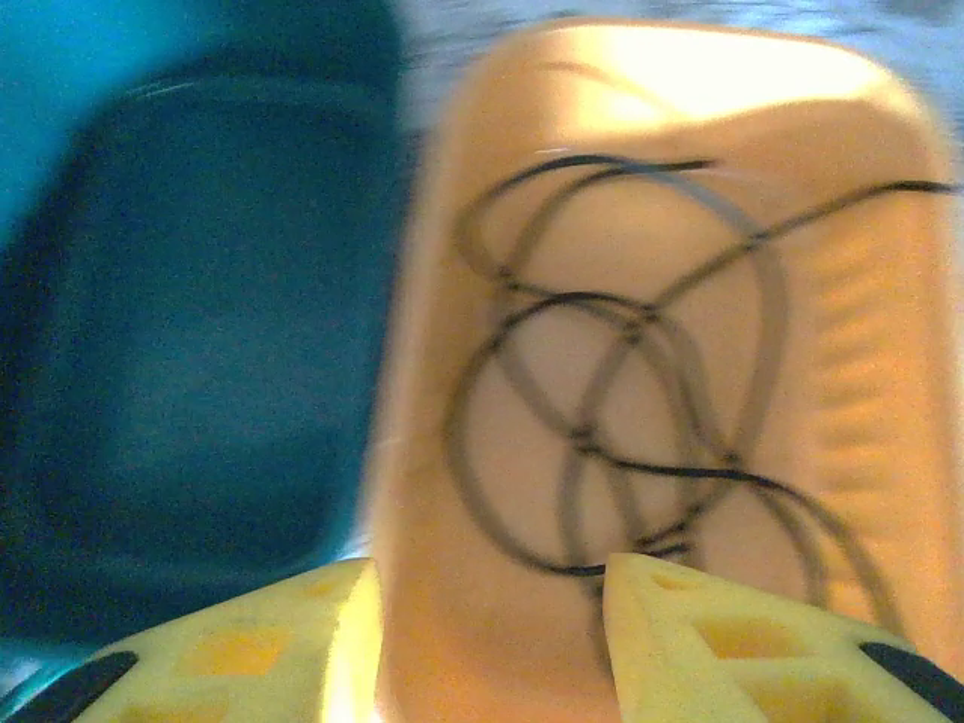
Alignment to the orange tray @ column 889, row 302, two components please: lateral and vertical. (in inches) Round it. Answer: 5 inches right and 0 inches up in the tool frame.
how far till the fingertips are even with the orange tray @ column 889, row 302
(in inches) Round it. Answer: 5 inches or so.
